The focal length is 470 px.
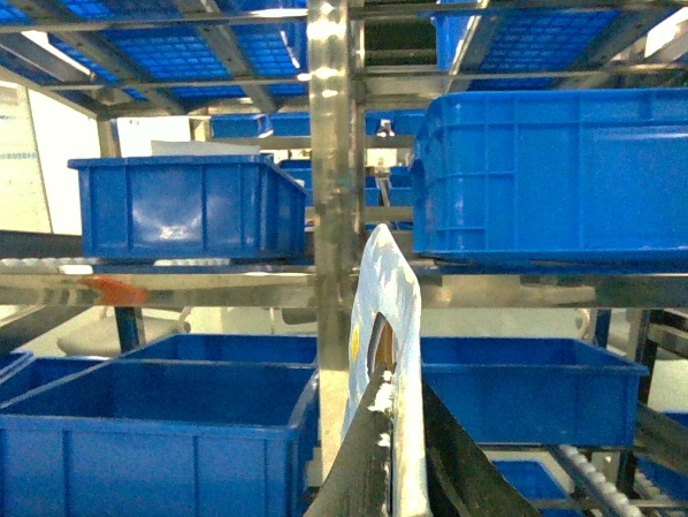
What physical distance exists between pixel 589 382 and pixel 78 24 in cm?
113.2

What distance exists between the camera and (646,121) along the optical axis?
0.461 meters

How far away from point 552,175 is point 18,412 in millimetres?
822

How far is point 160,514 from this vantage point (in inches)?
24.77

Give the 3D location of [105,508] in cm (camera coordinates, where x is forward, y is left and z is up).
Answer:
(63.3, 33.4, -35.0)

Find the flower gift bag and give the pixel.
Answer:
(388, 294)

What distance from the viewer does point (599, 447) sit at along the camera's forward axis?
944 millimetres

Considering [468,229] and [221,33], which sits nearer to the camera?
[468,229]

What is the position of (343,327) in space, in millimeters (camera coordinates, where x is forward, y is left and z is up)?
(486, 0, -73)

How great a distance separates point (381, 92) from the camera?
1.037 metres

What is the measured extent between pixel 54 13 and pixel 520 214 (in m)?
0.745

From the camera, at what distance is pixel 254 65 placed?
0.920 meters

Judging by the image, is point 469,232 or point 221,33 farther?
point 221,33

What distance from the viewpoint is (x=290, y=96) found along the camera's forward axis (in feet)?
3.569

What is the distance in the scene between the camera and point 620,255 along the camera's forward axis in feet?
1.507

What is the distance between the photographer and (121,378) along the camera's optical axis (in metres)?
0.969

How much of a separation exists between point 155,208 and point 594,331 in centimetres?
107.4

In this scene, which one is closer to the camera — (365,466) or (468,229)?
(365,466)
